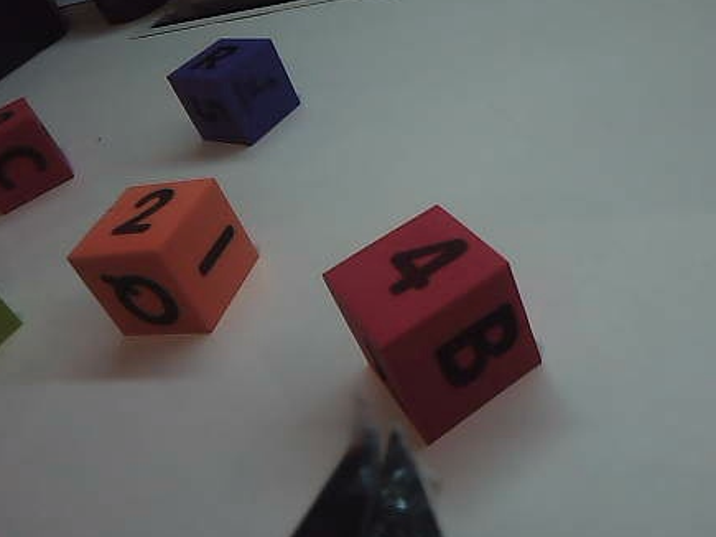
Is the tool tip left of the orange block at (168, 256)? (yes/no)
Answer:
No.
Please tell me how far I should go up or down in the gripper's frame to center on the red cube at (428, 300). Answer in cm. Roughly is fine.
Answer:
8 centimeters down.
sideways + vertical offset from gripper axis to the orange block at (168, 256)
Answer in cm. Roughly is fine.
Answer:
12 centimeters to the left / 12 centimeters down.
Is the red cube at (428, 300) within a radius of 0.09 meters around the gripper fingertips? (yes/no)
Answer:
No.
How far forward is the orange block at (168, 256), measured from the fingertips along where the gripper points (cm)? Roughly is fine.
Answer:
Approx. 19 centimeters.
